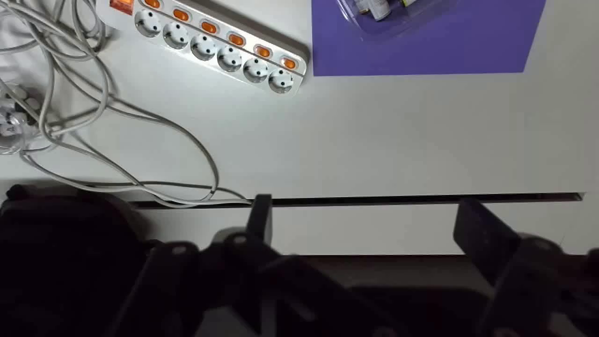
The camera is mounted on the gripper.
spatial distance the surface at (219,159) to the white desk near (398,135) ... 34.5 cm
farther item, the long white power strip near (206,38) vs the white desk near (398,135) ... the white desk
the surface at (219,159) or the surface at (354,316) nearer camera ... the surface at (354,316)
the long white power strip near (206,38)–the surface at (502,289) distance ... 52.9 cm
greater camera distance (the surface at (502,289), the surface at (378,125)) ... the surface at (378,125)
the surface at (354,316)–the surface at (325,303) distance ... 0.9 cm
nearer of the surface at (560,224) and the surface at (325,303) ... the surface at (325,303)
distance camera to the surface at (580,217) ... 70.8 cm
